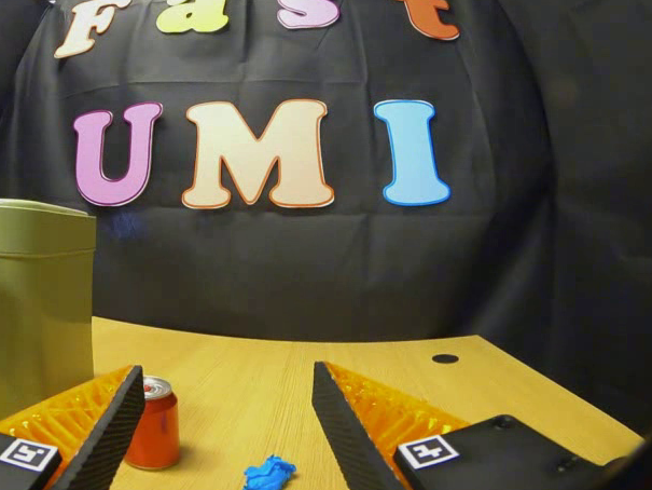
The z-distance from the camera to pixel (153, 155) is 29.4 inches.
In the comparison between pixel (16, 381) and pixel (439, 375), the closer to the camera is pixel (16, 381).
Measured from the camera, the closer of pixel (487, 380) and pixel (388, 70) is pixel (487, 380).
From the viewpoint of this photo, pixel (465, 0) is 32.3 inches away.
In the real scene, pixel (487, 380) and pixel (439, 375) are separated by 3.7 inches, point to point.
